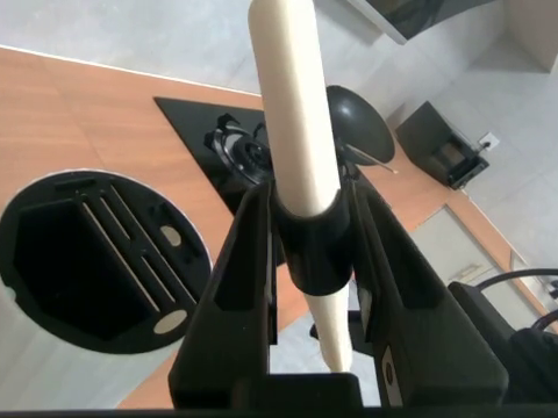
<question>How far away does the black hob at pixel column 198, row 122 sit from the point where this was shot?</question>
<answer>~83.5 centimeters</answer>
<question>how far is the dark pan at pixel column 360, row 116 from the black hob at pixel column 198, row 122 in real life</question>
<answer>~60.3 centimeters</answer>
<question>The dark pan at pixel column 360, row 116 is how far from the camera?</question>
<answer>~122.4 centimeters</answer>
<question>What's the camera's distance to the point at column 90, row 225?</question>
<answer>~25.1 centimeters</answer>
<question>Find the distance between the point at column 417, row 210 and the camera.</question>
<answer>~135.4 centimeters</answer>
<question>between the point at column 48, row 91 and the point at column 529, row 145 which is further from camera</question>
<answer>the point at column 529, row 145</answer>
